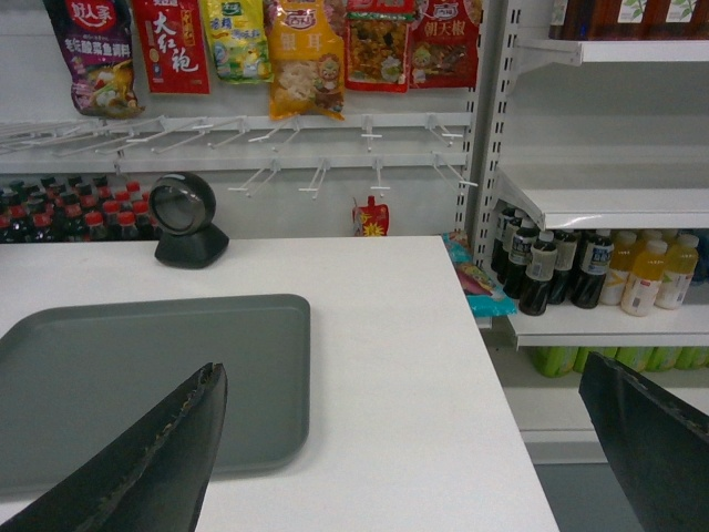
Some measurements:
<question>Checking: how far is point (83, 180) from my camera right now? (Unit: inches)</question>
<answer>42.9 in</answer>
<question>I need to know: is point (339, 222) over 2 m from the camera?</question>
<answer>no</answer>
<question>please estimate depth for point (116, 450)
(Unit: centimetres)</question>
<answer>7.1 cm</answer>
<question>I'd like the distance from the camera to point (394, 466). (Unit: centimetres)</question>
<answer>36.7 cm</answer>
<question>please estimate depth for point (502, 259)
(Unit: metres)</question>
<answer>1.137 m</answer>
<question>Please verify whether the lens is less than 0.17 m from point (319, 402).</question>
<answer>no</answer>
